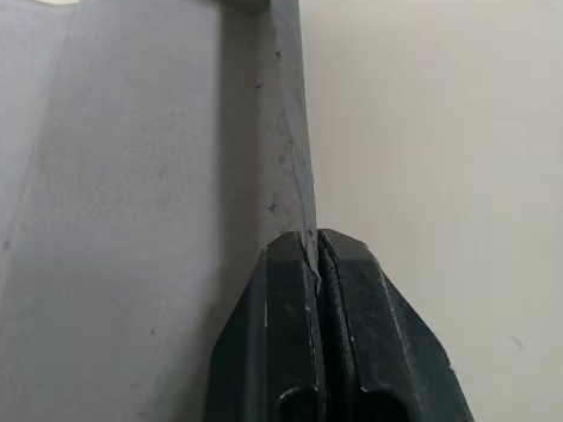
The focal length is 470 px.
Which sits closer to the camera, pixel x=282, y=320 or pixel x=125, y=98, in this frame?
Pixel x=282, y=320
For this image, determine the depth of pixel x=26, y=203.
3.9in
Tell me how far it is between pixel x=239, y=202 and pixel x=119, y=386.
1.9in
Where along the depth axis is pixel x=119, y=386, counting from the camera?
3.4in
